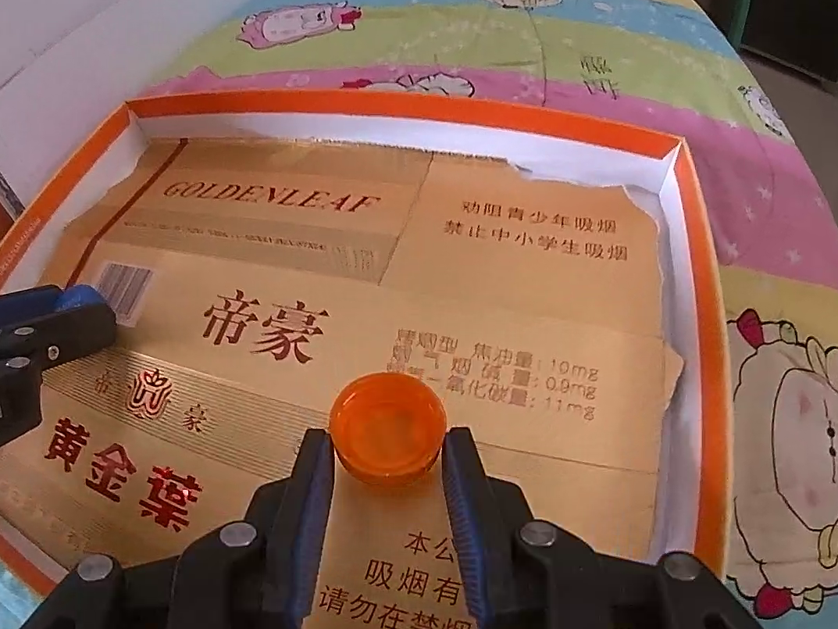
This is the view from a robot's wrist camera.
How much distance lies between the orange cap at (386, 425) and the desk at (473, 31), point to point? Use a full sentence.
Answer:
As the crow flies, the orange cap at (386, 425) to the desk at (473, 31) is 308 mm.
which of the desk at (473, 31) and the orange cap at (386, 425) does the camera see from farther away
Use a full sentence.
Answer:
Between the orange cap at (386, 425) and the desk at (473, 31), the one that lies farther from the camera is the desk.
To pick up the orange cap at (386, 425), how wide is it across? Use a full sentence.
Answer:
The physical width of the orange cap at (386, 425) comes out to 30 mm.
